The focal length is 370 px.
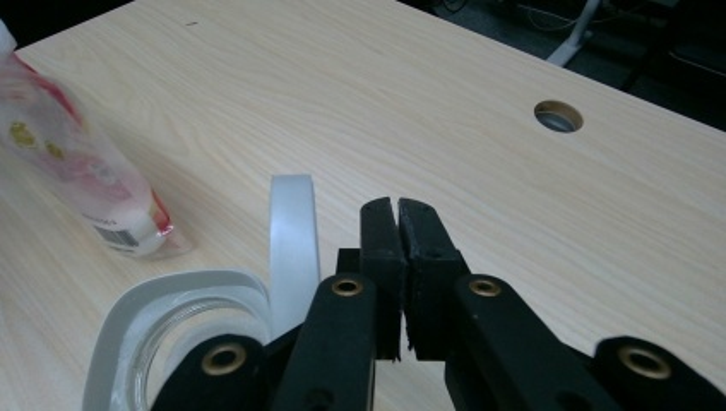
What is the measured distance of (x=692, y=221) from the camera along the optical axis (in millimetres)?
311

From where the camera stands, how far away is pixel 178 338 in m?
0.253

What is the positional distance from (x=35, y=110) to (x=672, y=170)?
0.475 m

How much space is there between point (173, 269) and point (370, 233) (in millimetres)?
246

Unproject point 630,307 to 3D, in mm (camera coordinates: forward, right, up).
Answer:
(269, 195, -75)

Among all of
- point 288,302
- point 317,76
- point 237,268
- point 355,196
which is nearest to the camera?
point 288,302

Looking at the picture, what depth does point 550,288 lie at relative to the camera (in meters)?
0.276

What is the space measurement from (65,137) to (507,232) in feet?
0.982

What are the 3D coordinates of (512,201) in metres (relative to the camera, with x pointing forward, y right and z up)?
(0.320, 0.130, 0.003)

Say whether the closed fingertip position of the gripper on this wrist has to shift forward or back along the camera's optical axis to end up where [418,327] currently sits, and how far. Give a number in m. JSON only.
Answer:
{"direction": "back", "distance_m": 0.031}

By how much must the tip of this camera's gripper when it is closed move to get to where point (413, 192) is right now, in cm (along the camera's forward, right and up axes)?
(21.3, 3.6, 1.7)

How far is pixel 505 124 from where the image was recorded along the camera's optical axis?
0.375m

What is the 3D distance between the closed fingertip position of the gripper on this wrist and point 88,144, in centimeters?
18.1

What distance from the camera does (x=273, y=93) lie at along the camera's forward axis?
0.398 meters

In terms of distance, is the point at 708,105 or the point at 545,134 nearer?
the point at 545,134

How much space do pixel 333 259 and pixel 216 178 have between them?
0.133 m

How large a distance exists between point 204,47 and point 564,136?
41.6 centimetres

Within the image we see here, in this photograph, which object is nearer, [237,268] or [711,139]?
[237,268]

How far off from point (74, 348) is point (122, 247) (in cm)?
7.3

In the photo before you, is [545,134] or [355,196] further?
[545,134]

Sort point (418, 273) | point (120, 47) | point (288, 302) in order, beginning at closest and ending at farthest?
point (418, 273) < point (288, 302) < point (120, 47)

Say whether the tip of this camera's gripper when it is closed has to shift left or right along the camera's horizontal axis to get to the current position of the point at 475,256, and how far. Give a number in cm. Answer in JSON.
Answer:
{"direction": "right", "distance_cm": 7.9}

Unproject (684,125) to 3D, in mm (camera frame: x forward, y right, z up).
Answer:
(376, 327, 81)

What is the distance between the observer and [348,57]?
1.431 feet

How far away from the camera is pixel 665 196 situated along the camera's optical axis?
0.325m

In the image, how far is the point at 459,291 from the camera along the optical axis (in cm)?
7.1

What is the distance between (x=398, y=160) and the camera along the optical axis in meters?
0.346
